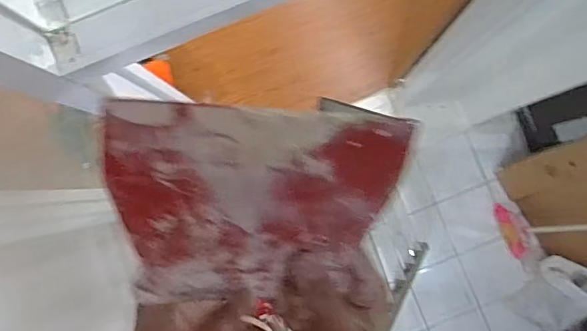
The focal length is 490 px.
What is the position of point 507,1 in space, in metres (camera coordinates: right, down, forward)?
(0.712, -0.546, 1.644)

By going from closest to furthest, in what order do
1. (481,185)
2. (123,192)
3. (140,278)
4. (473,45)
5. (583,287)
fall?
(123,192) → (140,278) → (473,45) → (583,287) → (481,185)

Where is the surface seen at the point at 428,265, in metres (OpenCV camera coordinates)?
(0.695, 0.513, 2.538)

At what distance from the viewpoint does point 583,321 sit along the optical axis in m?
2.363

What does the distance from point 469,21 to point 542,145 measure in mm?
971

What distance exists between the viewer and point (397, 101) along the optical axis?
247.8 centimetres

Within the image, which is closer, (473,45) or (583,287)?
(473,45)

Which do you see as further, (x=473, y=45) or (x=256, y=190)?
(x=473, y=45)

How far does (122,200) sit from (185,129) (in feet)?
0.169

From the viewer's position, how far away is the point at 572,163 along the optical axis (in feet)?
7.057

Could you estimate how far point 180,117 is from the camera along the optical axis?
25.0cm

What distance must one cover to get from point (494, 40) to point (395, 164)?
1.742m

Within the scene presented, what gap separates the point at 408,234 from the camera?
2288mm

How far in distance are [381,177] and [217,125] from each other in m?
0.107

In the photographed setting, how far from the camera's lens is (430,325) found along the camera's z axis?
250.0 cm

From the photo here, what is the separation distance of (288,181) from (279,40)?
2485 millimetres

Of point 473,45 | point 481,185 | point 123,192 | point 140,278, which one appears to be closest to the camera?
point 123,192

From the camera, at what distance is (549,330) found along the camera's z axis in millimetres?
2499

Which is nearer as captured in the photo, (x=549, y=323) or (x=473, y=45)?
(x=473, y=45)

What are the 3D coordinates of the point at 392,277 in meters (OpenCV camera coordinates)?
(0.359, 0.404, 1.786)

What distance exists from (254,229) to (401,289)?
5.354ft

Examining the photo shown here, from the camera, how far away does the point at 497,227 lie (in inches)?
99.86

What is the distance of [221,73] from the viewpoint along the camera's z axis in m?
2.529
